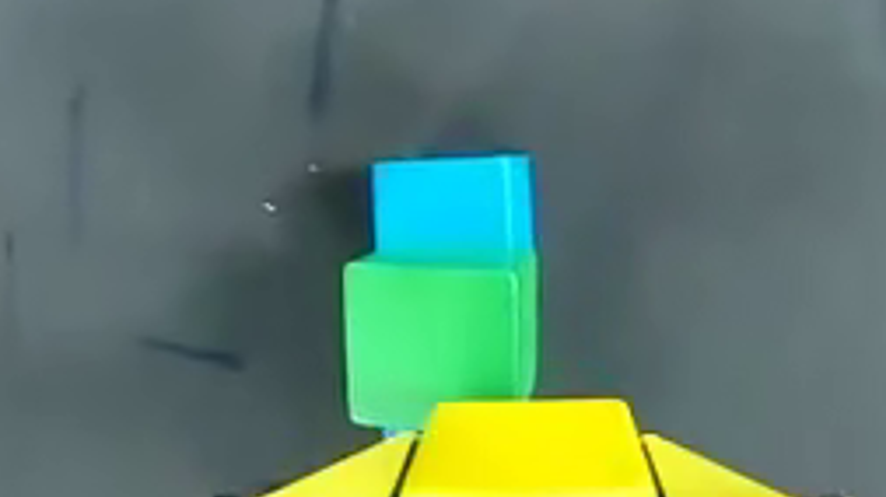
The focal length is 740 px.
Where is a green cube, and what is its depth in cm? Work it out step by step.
Position in the image: (435, 334)
Edges: (348, 345), (534, 341)
Size in the image = √((534 - 348)² + (345 - 341)²) = 186 px
Real size ≈ 3.2 cm
Depth = focal length × real size / size in the image = 740 × 3.2 / 186 = 12.7 cm
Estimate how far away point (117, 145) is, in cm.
19.4
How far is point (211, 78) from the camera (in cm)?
19.0
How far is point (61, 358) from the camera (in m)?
0.20
